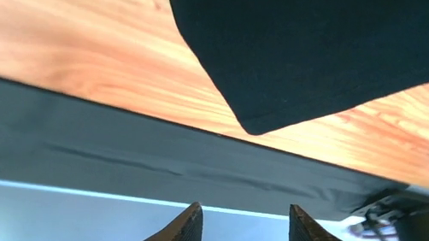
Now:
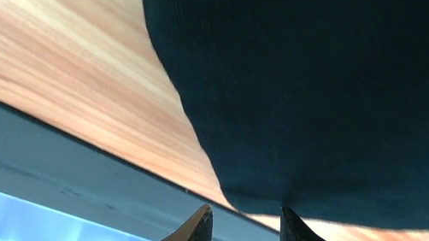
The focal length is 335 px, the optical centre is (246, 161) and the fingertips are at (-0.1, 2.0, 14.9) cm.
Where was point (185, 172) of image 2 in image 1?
[219, 118]
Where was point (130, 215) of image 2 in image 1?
[187, 179]
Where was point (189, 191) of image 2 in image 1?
[220, 135]
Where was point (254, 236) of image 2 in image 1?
[283, 166]
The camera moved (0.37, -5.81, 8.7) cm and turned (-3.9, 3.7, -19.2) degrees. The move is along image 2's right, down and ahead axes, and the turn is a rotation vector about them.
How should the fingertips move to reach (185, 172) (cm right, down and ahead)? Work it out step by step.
Same point in image 1: (219, 118)
Lens distortion: small
Corrected for the turn = (219, 118) rotated by (3.9, -3.7, 19.2) degrees = (217, 84)
Parallax in y = 84 - 172 = -88 px
Pixels from centre = 84 - 161 = -77 px
Depth = (focal length × move down - pixels from centre × move ahead) / parallax = (335 × (-5.81) - (-77) × 8.7) / (-88) = (-1946.35 - (-669.9)) / (-88) = -1276.45 / (-88) = 14.5 cm
Right of the camera = (x - centre x) × depth / focal length = (185 - 246) × 14.5 / 335 = -2.6 cm
Down from the camera = (y - centre y) × depth / focal length = (172 - 161) × 14.5 / 335 = 0.5 cm
From the fingertips = (right, down, depth) - fingertips = (-2.6, 0.5, 14.5) - (-0.1, 2.0, 14.9) = (-2.5, -1.5, -0.4) cm
Between the fingers? maybe
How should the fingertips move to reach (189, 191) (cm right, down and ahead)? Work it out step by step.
Same point in image 1: (220, 135)
Lens distortion: small
Corrected for the turn = (220, 135) rotated by (3.9, -3.7, 19.2) degrees = (212, 101)
Parallax in y = 101 - 191 = -90 px
Pixels from centre = 101 - 161 = -60 px
Depth = (focal length × move down - pixels from centre × move ahead) / parallax = (335 × (-5.81) - (-60) × 8.7) / (-90) = (-1946.35 - (-522)) / (-90) = -1424.35 / (-90) = 15.8 cm
Right of the camera = (x - centre x) × depth / focal length = (189 - 246) × 15.8 / 335 = -2.7 cm
Down from the camera = (y - centre y) × depth / focal length = (191 - 161) × 15.8 / 335 = 1.4 cm
From the fingertips = (right, down, depth) - fingertips = (-2.7, 1.4, 15.8) - (-0.1, 2.0, 14.9) = (-2.6, -0.6, 0.9) cm
Between the fingers? maybe
